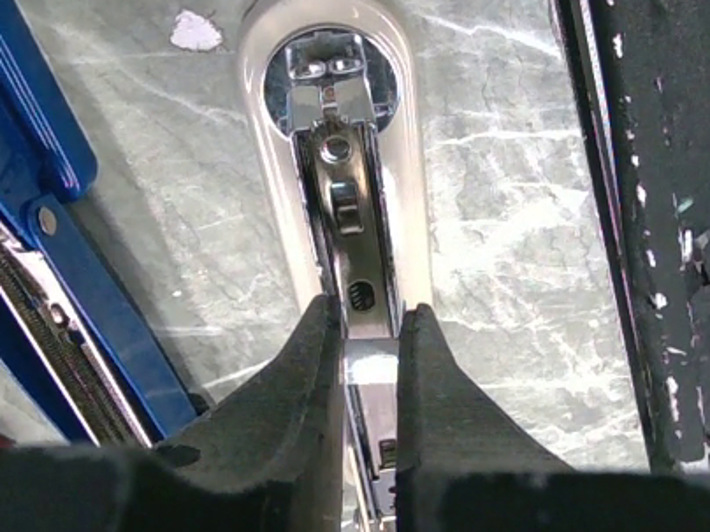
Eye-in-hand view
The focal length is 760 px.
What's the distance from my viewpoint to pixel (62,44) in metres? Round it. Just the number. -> 0.15
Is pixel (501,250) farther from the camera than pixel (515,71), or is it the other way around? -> pixel (501,250)
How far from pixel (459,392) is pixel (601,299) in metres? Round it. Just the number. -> 0.12
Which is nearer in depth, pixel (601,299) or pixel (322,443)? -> pixel (322,443)
